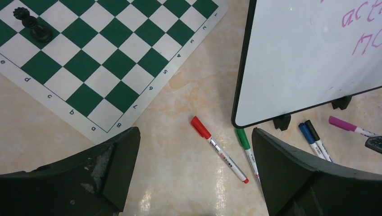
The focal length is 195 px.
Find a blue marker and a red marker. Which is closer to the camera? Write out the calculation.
Blue marker: pixel (311, 139), depth ≈ 36.2 cm
Red marker: pixel (218, 148), depth ≈ 31.6 cm
Compare the depths: 31.6 < 36.2
Closer to the camera: red marker
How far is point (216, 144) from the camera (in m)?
0.316
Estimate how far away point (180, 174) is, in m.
0.305
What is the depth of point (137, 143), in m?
0.142
